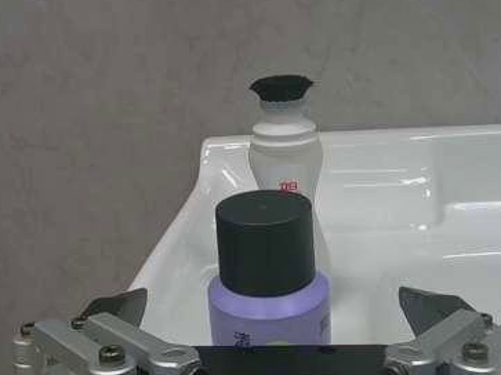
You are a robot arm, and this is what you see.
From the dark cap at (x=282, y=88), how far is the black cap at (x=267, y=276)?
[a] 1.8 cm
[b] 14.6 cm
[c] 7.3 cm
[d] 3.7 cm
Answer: b
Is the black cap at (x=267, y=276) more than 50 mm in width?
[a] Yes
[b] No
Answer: b
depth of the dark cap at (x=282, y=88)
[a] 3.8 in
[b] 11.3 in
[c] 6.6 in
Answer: b
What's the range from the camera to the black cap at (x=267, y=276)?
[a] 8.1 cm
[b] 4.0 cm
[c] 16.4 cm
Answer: c
